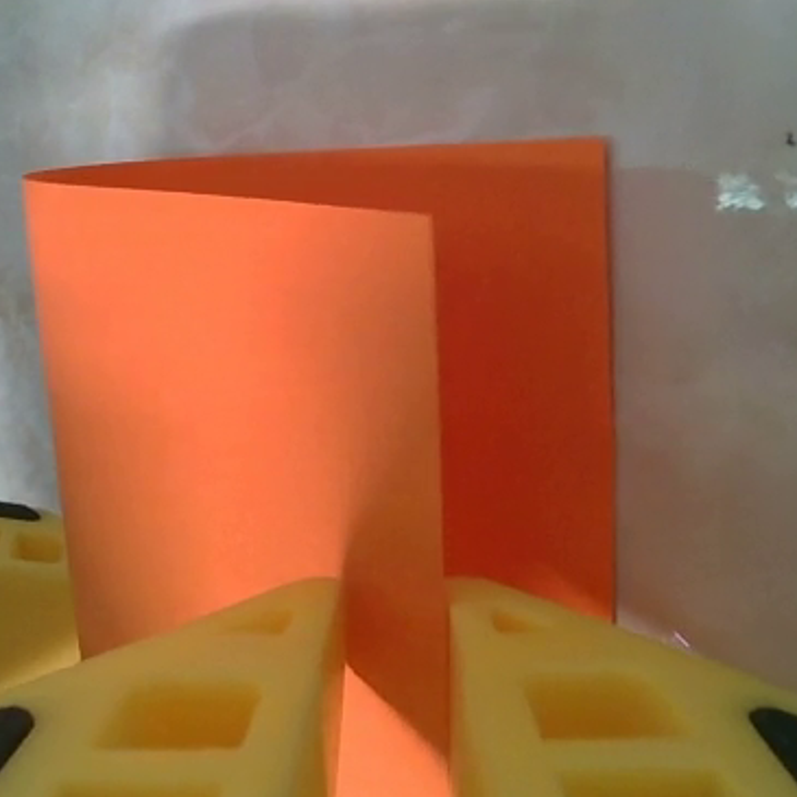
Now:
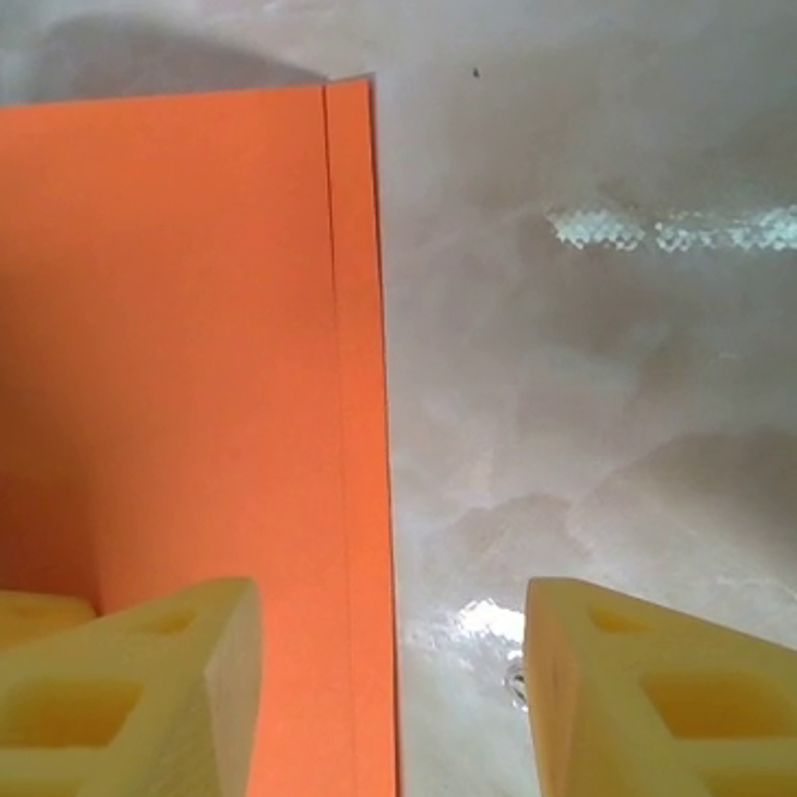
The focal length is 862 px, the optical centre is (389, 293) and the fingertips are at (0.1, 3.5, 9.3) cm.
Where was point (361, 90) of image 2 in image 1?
[594, 155]
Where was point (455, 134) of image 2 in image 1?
[749, 228]
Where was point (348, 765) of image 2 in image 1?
out of view
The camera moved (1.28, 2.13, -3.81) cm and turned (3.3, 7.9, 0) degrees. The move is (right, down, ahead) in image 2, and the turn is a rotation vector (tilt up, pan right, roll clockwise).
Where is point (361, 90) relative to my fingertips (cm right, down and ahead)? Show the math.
Match in image 1: (594, 155)
Lens distortion: small
Corrected for the turn = (594, 155) rotated by (-3.3, -7.9, 0) degrees = (471, 208)
Parallax in y = 208 - 90 = 118 px
Pixels from centre = 208 - 293 = -85 px
Depth = (focal length * move down - pixels from centre * move ahead) / parallax = (862 * 2.13 - (-85) * (-3.81)) / 118 = (1836.06 - 323.85) / 118 = 1512.21 / 118 = 12.8 cm
Right of the camera = (x - centre x) * depth / focal length = (361 - 389) * 12.8 / 862 = -0.4 cm
Down from the camera = (y - centre y) * depth / focal length = (90 - 293) * 12.8 / 862 = -3.0 cm
Offset = (right, down, depth) - fingertips = (-0.4, -3.0, 12.8) - (0.1, 3.5, 9.3) = (-0.5, -6.5, 3.5) cm
Between the fingers? no
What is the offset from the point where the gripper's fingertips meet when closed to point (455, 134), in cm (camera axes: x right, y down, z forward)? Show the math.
Match in image 1: (749, 228)
Lens distortion: small
Corrected for the turn = (749, 228) rotated by (-3.3, -7.9, 0) degrees = (615, 280)
Parallax in x = 615 - 455 = 160 px
Pixels from centre = 615 - 389 = 226 px
Depth = (focal length * move right - pixels from centre * move ahead) / parallax = (862 * 1.28 - 226 * (-3.81)) / 160 = (1103.36 - (-861.06)) / 160 = 1964.42 / 160 = 12.3 cm
Right of the camera = (x - centre x) * depth / focal length = (455 - 389) * 12.3 / 862 = 0.9 cm
Down from the camera = (y - centre y) * depth / focal length = (134 - 293) * 12.3 / 862 = -2.3 cm
Offset = (right, down, depth) - fingertips = (0.9, -2.3, 12.3) - (0.1, 3.5, 9.3) = (0.8, -5.8, 3.0) cm
Between the fingers? no
